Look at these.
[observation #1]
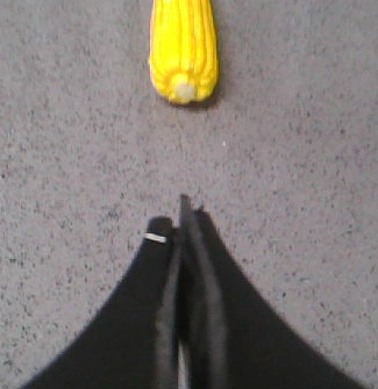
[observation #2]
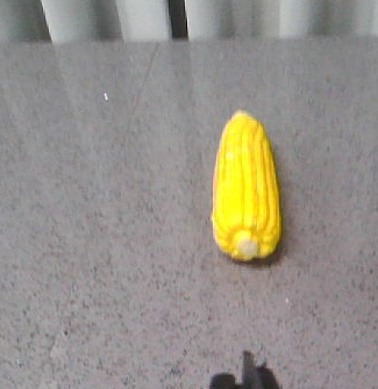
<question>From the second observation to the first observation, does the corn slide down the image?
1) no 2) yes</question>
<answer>1)</answer>
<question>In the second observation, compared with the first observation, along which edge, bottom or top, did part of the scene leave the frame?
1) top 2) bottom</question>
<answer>2)</answer>
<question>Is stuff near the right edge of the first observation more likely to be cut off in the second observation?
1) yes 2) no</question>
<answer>1)</answer>
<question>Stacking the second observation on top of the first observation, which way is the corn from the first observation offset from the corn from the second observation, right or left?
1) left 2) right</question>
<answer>1)</answer>
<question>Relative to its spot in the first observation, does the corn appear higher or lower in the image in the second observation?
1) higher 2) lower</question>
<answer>2)</answer>
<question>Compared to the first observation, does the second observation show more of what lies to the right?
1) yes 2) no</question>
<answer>2)</answer>
